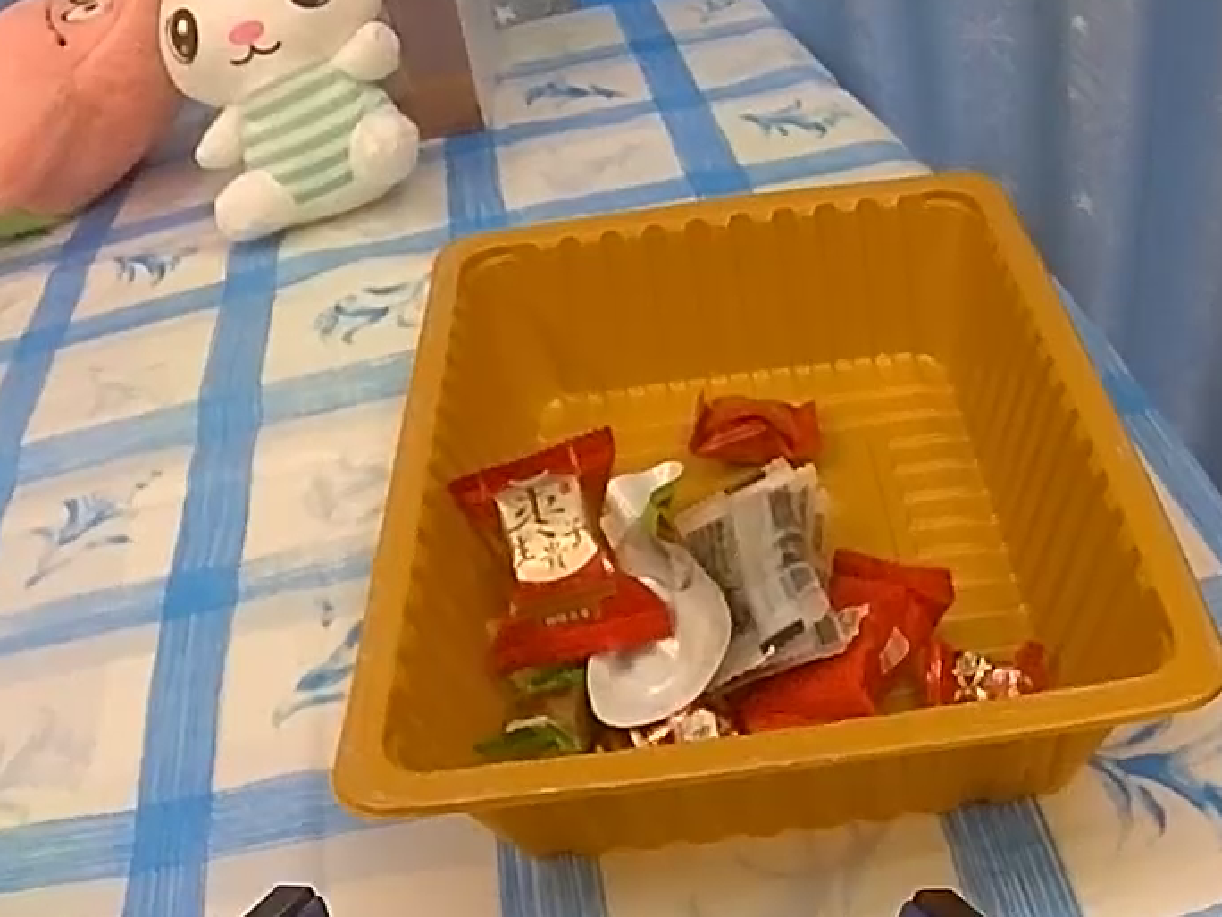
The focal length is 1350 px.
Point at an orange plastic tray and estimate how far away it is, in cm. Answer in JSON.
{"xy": [899, 306], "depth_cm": 50.4}
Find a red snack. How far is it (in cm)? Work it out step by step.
Pixel: (729, 428)
Edge pixels: (690, 429), (819, 429)
Size in the image = 819 - 690 = 129 px
Physical size ~ 4.7 cm
Depth = focal length * physical size / size in the image = 1350 * 4.7 / 129 = 49.2 cm
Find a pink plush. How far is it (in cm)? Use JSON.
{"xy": [65, 97], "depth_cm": 69.2}
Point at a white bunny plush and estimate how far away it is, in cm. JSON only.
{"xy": [274, 31], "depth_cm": 61.4}
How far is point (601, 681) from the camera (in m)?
0.386
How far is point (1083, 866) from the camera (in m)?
0.340
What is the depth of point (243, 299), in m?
0.634
